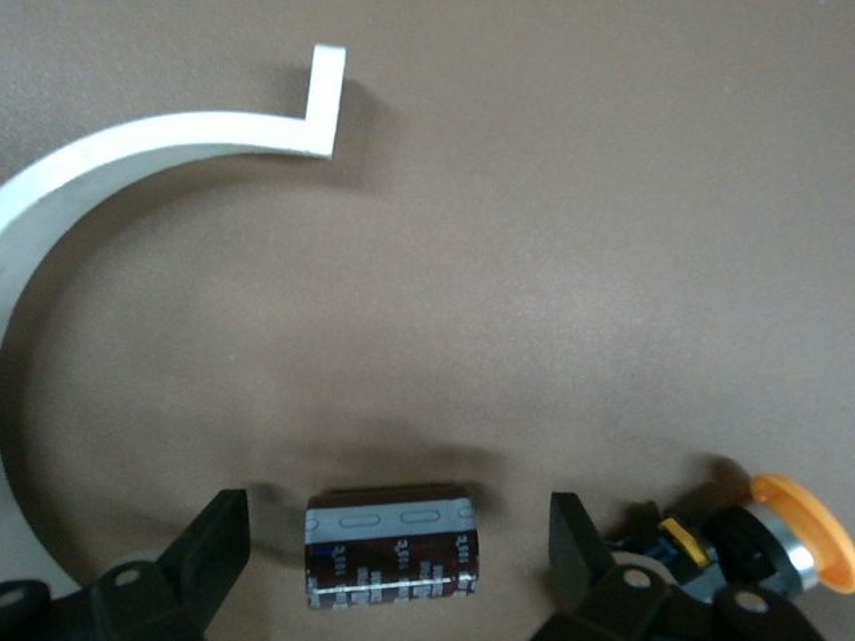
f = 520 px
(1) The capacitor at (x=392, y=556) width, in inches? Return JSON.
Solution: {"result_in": 1.2}
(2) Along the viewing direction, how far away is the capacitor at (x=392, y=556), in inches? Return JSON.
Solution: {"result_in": 5.2}
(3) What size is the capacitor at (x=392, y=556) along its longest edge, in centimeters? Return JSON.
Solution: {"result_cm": 4.4}
